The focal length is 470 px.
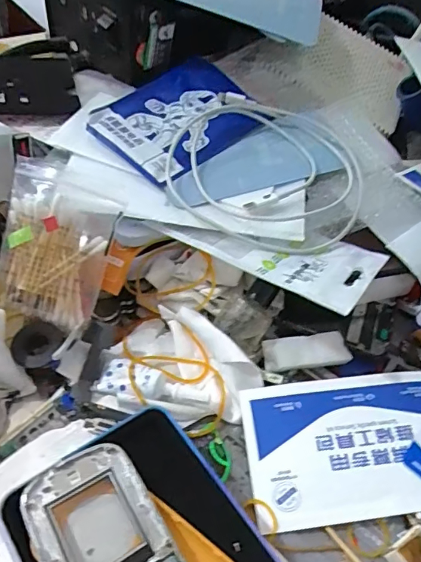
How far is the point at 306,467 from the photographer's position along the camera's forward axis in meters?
0.26

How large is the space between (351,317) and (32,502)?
23.3 centimetres

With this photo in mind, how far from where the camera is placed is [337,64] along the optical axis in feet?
1.43

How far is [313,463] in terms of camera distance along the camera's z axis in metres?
0.26

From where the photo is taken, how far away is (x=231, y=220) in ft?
1.04

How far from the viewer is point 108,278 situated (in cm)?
31.8

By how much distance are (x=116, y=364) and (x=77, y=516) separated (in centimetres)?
9.0

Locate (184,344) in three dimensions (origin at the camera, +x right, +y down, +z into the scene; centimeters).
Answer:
(-1.8, 4.3, 31.4)

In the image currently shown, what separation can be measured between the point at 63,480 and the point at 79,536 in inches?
1.07

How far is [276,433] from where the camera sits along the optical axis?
0.894ft

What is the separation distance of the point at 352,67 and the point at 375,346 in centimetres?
27.3

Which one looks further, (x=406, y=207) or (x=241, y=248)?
(x=406, y=207)

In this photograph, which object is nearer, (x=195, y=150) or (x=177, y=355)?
(x=177, y=355)

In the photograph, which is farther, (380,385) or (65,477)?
(380,385)

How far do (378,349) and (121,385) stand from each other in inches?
6.97

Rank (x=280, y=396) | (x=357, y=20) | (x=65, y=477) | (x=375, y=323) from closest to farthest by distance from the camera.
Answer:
(x=65, y=477), (x=280, y=396), (x=375, y=323), (x=357, y=20)

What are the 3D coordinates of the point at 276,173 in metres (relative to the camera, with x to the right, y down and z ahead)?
(0.050, -0.080, 0.351)

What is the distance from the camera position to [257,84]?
419mm

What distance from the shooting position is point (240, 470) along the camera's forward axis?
26.9cm

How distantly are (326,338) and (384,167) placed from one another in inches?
6.30

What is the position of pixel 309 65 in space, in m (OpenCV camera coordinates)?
(0.089, -0.193, 0.424)

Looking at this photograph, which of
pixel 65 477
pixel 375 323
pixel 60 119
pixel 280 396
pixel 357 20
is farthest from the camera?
pixel 357 20

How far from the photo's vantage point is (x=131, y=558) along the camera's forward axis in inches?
8.29
